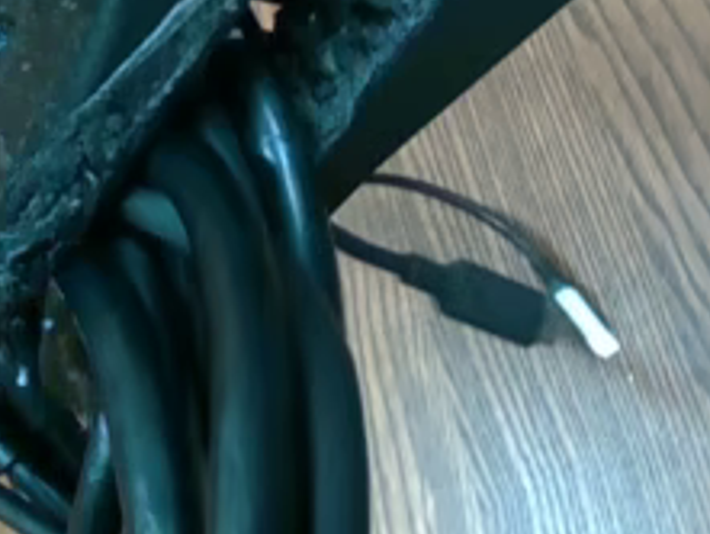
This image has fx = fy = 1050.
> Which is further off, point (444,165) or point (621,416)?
I think point (444,165).
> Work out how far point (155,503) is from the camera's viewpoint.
Looks like 0.069 meters.
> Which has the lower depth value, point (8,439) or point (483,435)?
Point (8,439) is closer.
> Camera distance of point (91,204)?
Roughly 0.073 meters.
